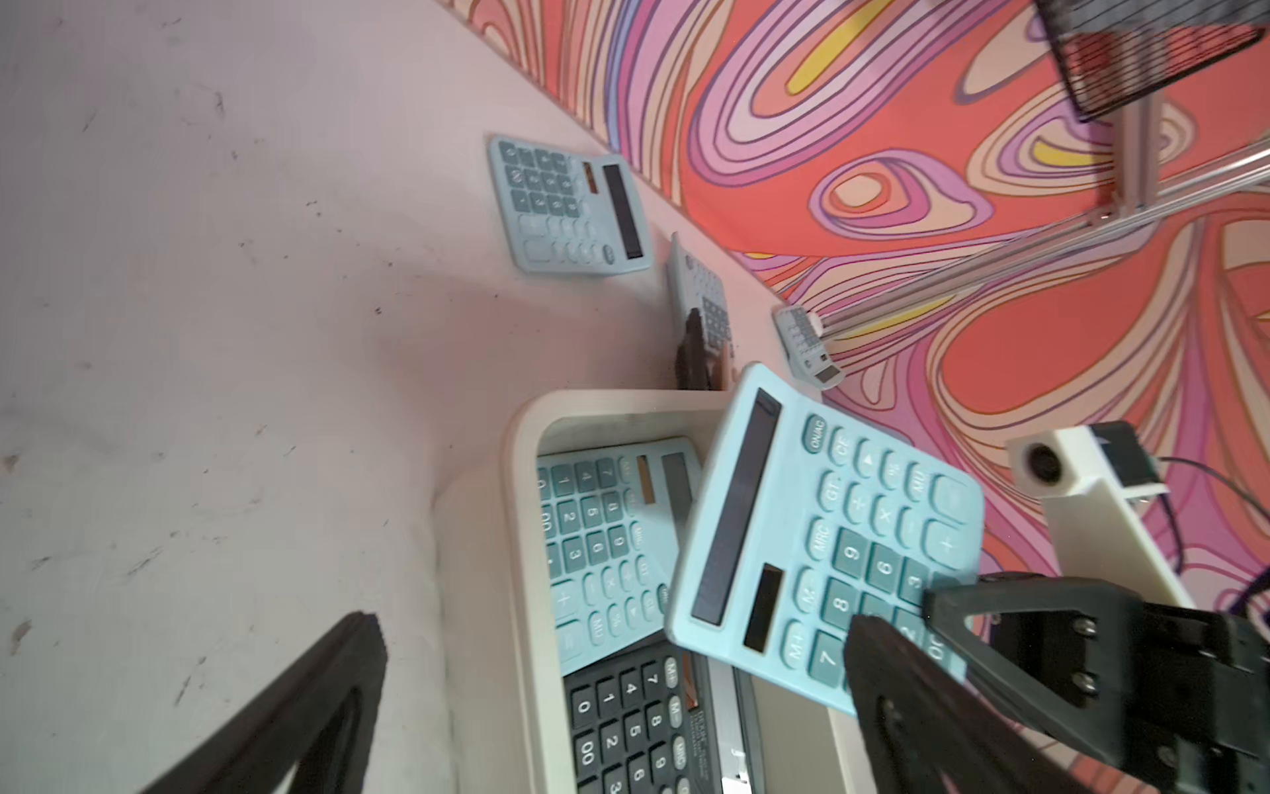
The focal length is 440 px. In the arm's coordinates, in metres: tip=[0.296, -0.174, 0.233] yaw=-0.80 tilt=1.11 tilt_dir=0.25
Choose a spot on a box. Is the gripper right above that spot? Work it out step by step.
Box: at (526, 583)
Spot straight below the gripper: (345, 620)
Error right in the image ≈ 0.020 m
Error up in the image ≈ 0.014 m
Image right, in the arm's axes = (cos(yaw), sin(yaw)) = (cos(-0.80), sin(-0.80)) = (0.697, -0.717)
Image up, in the arm's axes = (-sin(yaw), cos(yaw)) = (0.717, 0.697)
Move = error right × image right + error up × image up = 0.020 × (0.697, -0.717) + 0.014 × (0.717, 0.697) = (0.024, -0.005) m
Target = tip + move = (0.296, -0.174) + (0.024, -0.005) = (0.320, -0.179) m
Distance to move = √(0.024² + (-0.005)²) = 0.025 m
Lined up (within 0.02 m)? 0.025 ≥ 0.02, so no
